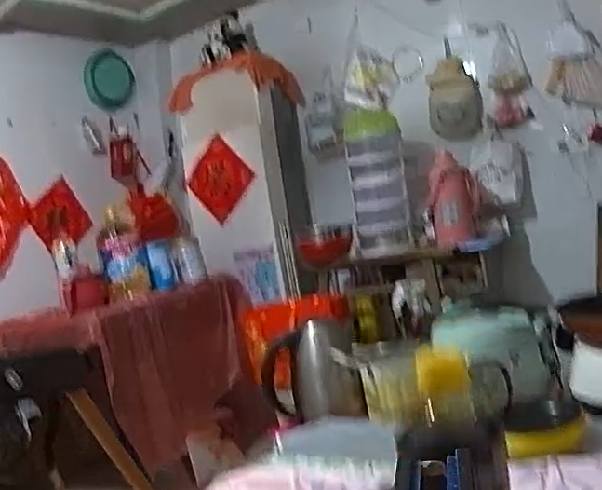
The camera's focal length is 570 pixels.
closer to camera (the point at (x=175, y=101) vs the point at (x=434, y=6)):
the point at (x=434, y=6)
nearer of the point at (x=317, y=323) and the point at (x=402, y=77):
the point at (x=317, y=323)
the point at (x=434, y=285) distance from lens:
2.21 m
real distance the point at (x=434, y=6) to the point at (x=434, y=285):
1.36 m
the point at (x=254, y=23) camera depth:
3.07 m
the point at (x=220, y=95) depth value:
2.75 m
